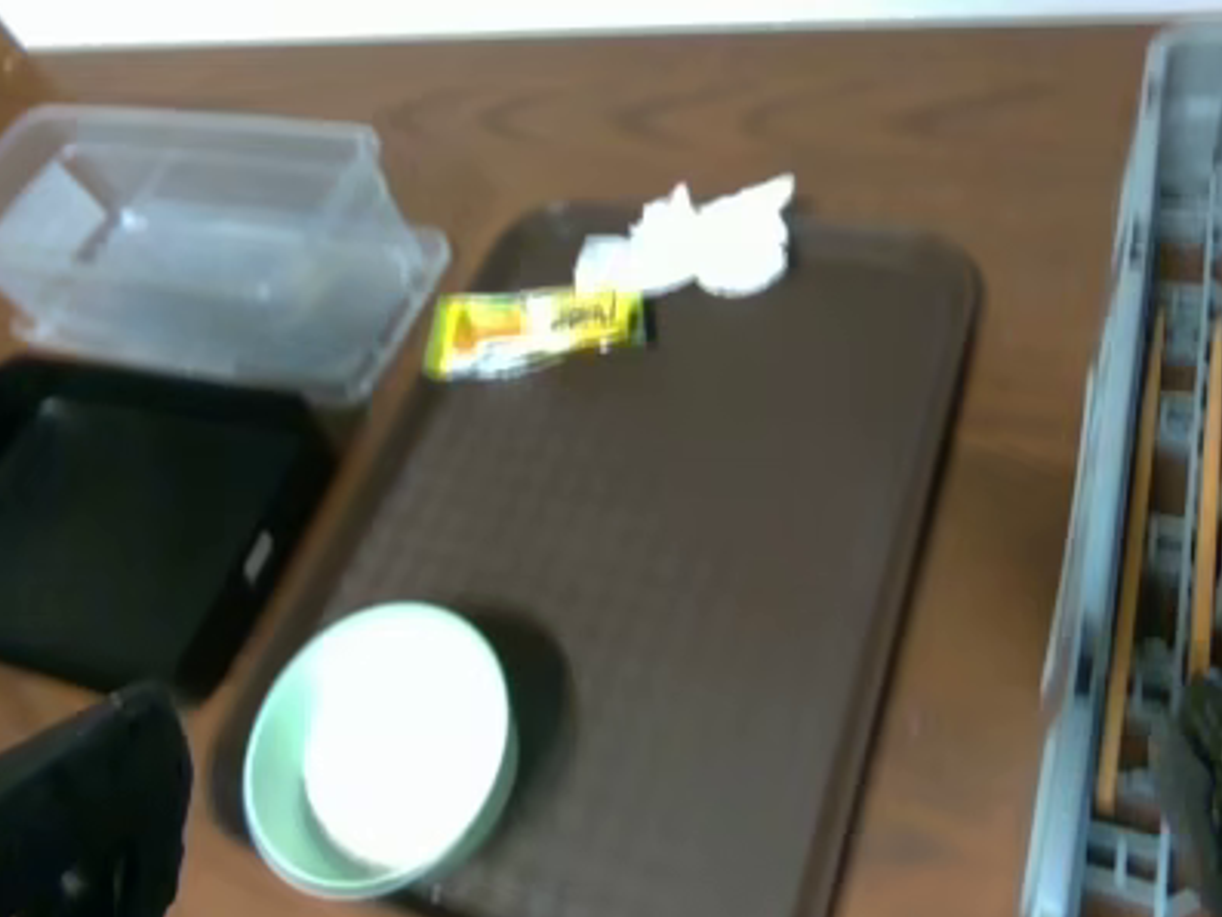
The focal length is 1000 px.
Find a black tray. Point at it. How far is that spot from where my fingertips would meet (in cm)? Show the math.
Where the fingertips would meet: pixel (656, 765), depth ≈ 9.5 cm
Black tray: pixel (75, 540), depth ≈ 59.3 cm
Ahead = object depth - fingertip depth = 59.3 - 9.5 = 49.8 cm
Right of the fingertips ≈ -34.9 cm
Down from the fingertips ≈ 5.0 cm
Total distance = √(ahead² + right² + down²) = √(49.8² + (-34.9)² + 5.0²) = 61.0 cm
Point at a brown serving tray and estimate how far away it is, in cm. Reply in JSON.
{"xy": [651, 500], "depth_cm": 51.2}
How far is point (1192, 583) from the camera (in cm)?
40.8
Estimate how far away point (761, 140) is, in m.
0.66
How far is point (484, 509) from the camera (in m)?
0.53
